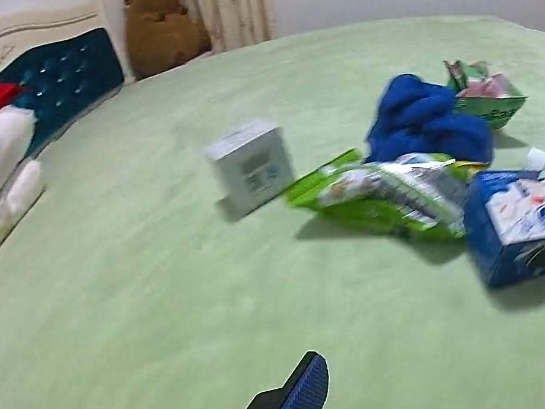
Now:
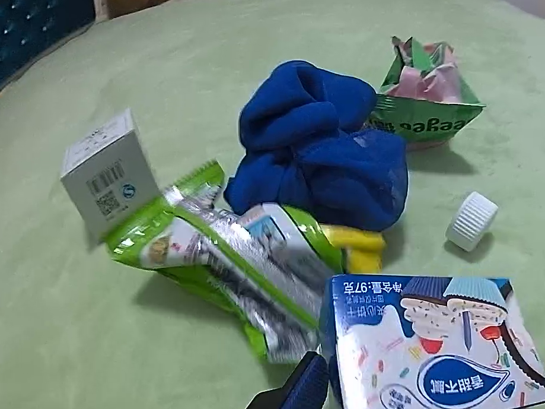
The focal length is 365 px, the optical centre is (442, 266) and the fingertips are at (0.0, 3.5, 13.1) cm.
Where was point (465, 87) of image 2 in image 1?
[511, 86]
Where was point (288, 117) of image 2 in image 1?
[417, 104]
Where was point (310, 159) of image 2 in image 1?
[435, 127]
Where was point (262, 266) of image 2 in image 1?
[415, 184]
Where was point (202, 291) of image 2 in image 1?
[359, 221]
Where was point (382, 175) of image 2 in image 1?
[480, 135]
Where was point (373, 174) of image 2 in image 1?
[475, 134]
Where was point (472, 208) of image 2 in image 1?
[534, 157]
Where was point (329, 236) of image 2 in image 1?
[457, 165]
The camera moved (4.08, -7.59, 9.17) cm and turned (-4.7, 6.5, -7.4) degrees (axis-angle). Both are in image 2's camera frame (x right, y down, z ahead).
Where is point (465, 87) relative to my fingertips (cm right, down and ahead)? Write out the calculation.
Same point in image 1: (511, 86)
Lens distortion: too large to triangulate
Depth ~ 23.3 cm
Right of the camera ~ 1.6 cm
Down from the camera ~ -12.5 cm
Offset = (right, down, depth) - fingertips = (1.6, -12.5, 23.3) - (0.0, 3.5, 13.1) = (1.6, -16.0, 10.2) cm
Would closing now pinch that exact spot? no
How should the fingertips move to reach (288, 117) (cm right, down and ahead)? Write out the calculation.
Same point in image 1: (417, 104)
Lens distortion: too large to triangulate
Depth ~ 15.2 cm
Right of the camera ~ -7.3 cm
Down from the camera ~ -7.1 cm
Offset = (right, down, depth) - fingertips = (-7.3, -7.1, 15.2) - (0.0, 3.5, 13.1) = (-7.3, -10.6, 2.1) cm
Would closing now pinch that exact spot? no
